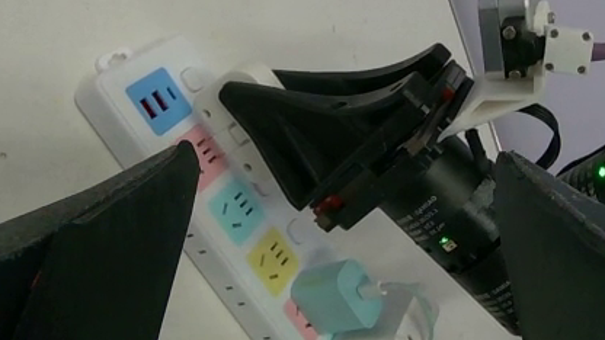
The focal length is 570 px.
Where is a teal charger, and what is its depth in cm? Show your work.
Position in the image: (325, 292)
Endpoints: (328, 265), (343, 330)
Size in pixels = sqrt((343 - 328)**2 + (330 - 265)**2) = 67 px
Physical size ~ 4.3 cm
Distance = focal length * physical size / size in pixels = 570 * 4.3 / 67 = 36.6 cm
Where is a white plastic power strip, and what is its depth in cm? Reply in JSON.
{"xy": [249, 243], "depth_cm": 35.7}
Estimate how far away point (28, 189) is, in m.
0.297
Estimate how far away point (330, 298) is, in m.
0.354
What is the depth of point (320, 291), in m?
0.357
